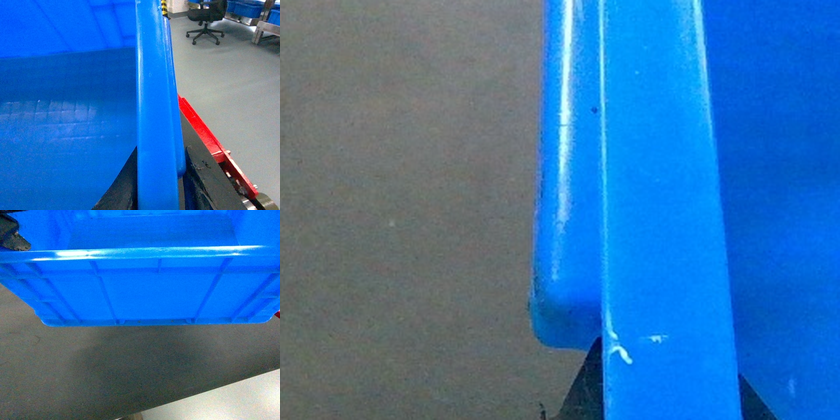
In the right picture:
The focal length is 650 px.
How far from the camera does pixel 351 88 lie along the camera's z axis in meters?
0.638

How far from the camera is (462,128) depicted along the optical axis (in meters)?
0.607

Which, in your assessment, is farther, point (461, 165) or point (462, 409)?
point (461, 165)

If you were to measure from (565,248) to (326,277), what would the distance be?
42.1 cm

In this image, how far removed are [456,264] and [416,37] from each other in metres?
0.340

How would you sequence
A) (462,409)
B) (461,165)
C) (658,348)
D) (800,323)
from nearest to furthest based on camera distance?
(658,348) < (800,323) < (462,409) < (461,165)

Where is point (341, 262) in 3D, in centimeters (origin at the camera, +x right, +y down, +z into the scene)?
(-15.7, 3.8, 47.7)

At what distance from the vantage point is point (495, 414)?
1.313 feet

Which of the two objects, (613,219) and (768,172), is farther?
(768,172)

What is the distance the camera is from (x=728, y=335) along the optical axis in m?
0.070

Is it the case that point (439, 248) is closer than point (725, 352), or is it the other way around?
point (725, 352)

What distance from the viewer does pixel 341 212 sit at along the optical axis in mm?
512

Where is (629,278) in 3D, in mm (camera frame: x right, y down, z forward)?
(8, 8, 71)

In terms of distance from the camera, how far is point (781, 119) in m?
0.260

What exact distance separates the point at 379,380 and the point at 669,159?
1.238 feet

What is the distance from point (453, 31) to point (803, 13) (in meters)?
0.521

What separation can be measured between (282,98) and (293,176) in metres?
0.118

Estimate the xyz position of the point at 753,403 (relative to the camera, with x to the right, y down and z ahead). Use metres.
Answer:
(0.024, 0.024, 0.077)

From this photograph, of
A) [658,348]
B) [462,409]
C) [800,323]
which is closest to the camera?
[658,348]

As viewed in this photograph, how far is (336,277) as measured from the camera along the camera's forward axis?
0.469 metres

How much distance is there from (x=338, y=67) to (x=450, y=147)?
0.171 metres

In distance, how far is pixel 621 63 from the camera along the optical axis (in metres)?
0.081

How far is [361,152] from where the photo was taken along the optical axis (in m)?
0.569
